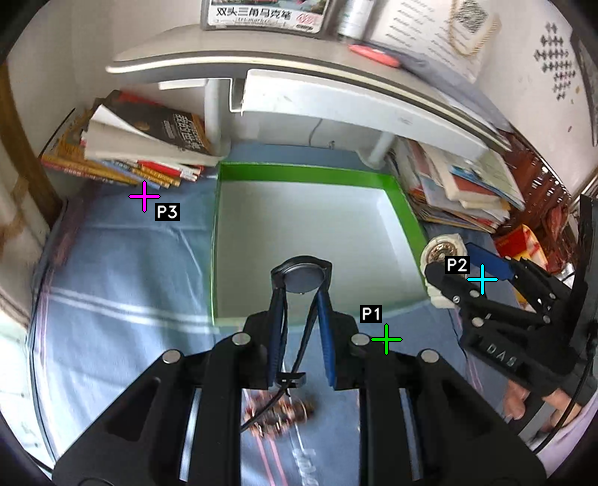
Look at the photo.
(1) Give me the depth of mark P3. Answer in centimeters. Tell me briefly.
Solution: Depth: 30.2 centimetres.
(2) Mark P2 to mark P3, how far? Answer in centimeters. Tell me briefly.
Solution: Roughly 65.7 centimetres in a straight line.
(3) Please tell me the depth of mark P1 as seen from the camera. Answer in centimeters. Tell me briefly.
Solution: About 27.6 centimetres from the camera.
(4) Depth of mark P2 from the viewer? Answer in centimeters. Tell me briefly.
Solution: 36.7 centimetres.
